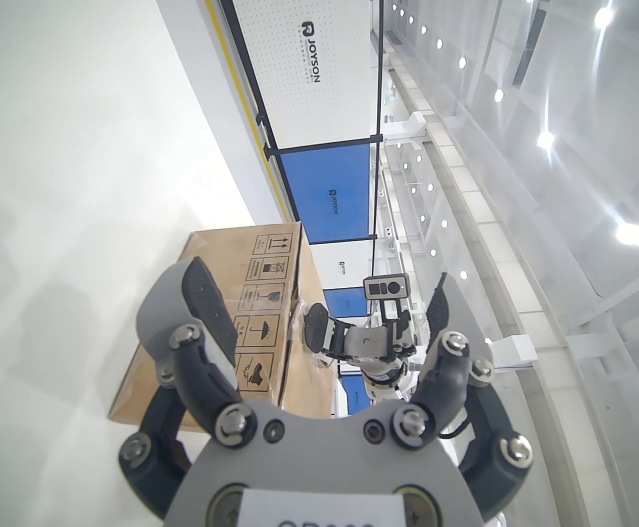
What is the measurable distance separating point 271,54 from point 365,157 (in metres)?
1.202

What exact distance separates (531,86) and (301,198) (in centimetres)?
543.6

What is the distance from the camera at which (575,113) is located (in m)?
3.652

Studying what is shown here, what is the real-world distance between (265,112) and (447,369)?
2548mm

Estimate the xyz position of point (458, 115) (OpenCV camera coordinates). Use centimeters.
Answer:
(377.7, -426.3, 659.1)

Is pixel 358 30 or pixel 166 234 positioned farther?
pixel 358 30

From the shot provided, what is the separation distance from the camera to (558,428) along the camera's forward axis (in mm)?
4097

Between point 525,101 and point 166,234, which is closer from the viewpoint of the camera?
point 166,234

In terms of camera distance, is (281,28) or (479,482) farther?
(281,28)

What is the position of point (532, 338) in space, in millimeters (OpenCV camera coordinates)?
(4294, 1546, 4731)

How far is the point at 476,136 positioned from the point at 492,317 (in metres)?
4.666

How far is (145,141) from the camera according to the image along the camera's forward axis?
26.7cm

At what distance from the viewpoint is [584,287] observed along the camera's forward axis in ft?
13.985

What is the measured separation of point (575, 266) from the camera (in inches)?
172.04

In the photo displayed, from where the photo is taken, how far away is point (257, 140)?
7.156ft

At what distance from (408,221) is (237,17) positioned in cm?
733.2

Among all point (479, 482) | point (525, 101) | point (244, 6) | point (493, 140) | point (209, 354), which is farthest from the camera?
point (493, 140)

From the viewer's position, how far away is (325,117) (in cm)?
213.4

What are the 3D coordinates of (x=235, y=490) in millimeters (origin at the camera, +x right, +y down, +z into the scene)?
(-20, 50, 49)

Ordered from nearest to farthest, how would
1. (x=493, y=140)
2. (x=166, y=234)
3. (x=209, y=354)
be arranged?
(x=209, y=354) < (x=166, y=234) < (x=493, y=140)

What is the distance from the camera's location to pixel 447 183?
22.562ft

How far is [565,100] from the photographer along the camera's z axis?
375.8cm

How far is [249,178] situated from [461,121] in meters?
7.100
